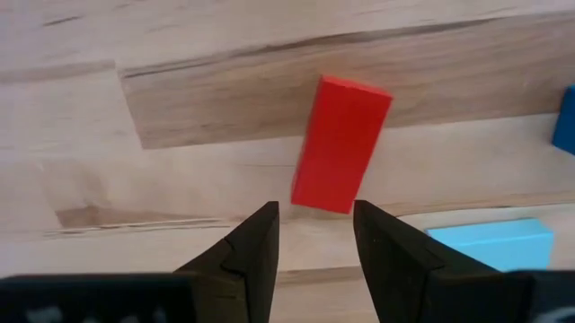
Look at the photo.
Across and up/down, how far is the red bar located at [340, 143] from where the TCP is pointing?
1.1 centimeters to the right, 1.7 centimeters up
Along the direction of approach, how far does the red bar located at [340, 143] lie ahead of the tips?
3.2 centimeters
